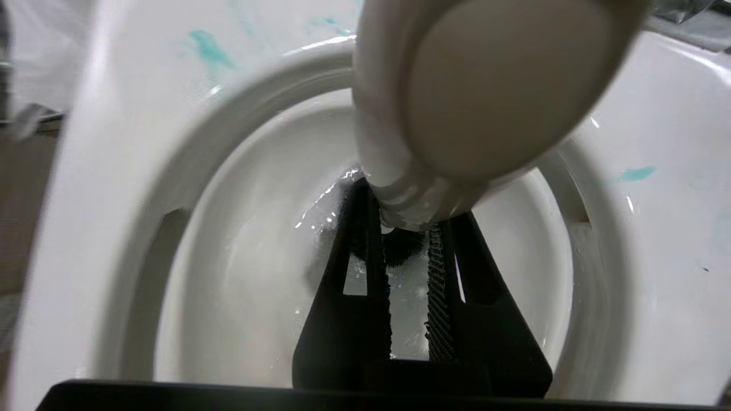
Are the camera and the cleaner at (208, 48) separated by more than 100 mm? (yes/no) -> Yes.
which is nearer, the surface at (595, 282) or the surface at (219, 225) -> The surface at (595, 282).
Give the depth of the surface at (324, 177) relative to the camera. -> 323 mm.
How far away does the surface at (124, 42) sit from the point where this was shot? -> 186 mm.
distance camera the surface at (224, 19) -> 184 mm.
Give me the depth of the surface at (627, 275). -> 199 mm.
